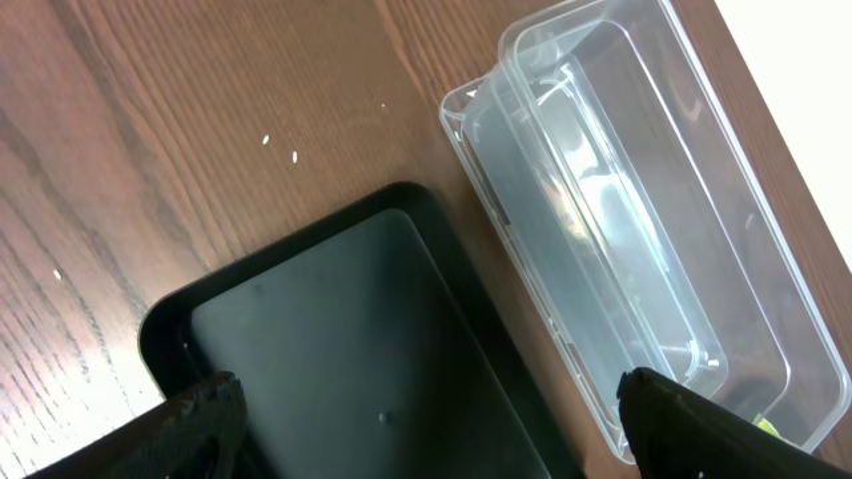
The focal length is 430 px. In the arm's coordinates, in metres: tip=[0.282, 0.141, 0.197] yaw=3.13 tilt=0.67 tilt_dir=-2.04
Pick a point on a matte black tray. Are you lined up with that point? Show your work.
Matte black tray: at (348, 319)
Spot straight below the gripper: (325, 329)
Offset right in the picture ≈ 0.015 m
Offset up in the picture ≈ 0.006 m
Picture right, in the arm's axes = (cos(yaw), sin(yaw)) = (cos(3.13), sin(3.13)) = (-1.000, 0.012)
Picture up, in the arm's axes = (-sin(yaw), cos(yaw)) = (-0.012, -1.000)
Move = offset right × picture right + offset up × picture up = 0.015 × (-1.000, 0.012) + 0.006 × (-0.012, -1.000) = (-0.015, -0.006) m
Target = tip + move = (0.282, 0.141) + (-0.015, -0.006) = (0.267, 0.135) m
Distance to move = √((-0.015)² + (-0.006)²) = 0.016 m
Lined up (within 0.02 m)? 0.016 < 0.02, so yes
